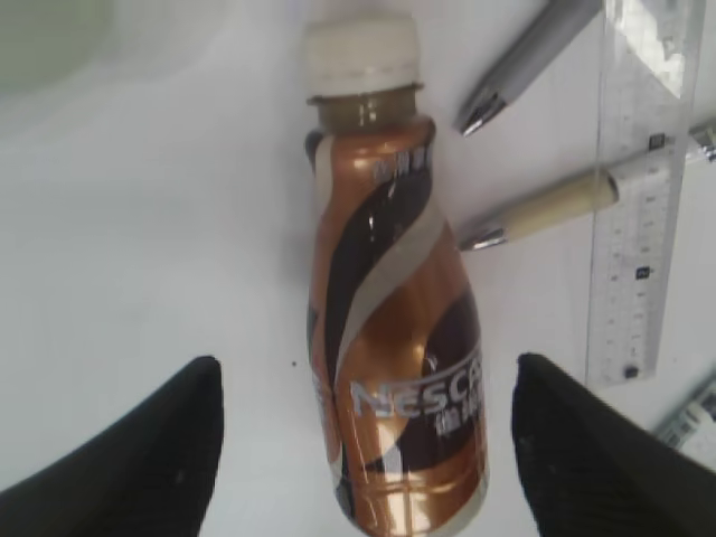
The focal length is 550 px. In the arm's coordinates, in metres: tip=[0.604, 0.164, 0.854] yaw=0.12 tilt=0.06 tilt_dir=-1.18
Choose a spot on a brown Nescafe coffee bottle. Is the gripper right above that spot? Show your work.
Brown Nescafe coffee bottle: at (396, 358)
Where the gripper would land: (366, 307)
Gap right in the picture ~ 0.008 m
Gap up in the picture ~ -0.014 m
Picture right, in the arm's axes = (cos(yaw), sin(yaw)) = (cos(0.12), sin(0.12)) = (0.993, 0.120)
Picture up, in the arm's axes = (-sin(yaw), cos(yaw)) = (-0.120, 0.993)
Move = gap right * picture right + gap up * picture up = 0.008 * (0.993, 0.120) + (-0.014) * (-0.120, 0.993) = (0.010, -0.013) m
New position = tip + move = (0.604, 0.164) + (0.010, -0.013) = (0.614, 0.151) m
Length of the move = sqrt(0.010**2 + (-0.013)**2) = 0.016 m
Lined up (within 0.02 m)? 0.016 < 0.02, so yes
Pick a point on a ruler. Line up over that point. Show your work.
Ruler: at (652, 36)
Where the gripper would land: (366, 307)
Gap right in the picture ~ 0.089 m
Gap up in the picture ~ 0.069 m
Picture right, in the arm's axes = (cos(yaw), sin(yaw)) = (cos(0.12), sin(0.12)) = (0.993, 0.120)
Picture up, in the arm's axes = (-sin(yaw), cos(yaw)) = (-0.120, 0.993)
Move = gap right * picture right + gap up * picture up = 0.089 * (0.993, 0.120) + 0.069 * (-0.120, 0.993) = (0.080, 0.079) m
New position = tip + move = (0.604, 0.164) + (0.080, 0.079) = (0.684, 0.243) m
Length of the move = sqrt(0.080**2 + 0.079**2) = 0.112 m
Lined up before moving (within 0.02 m)? 0.112 >= 0.02, so no
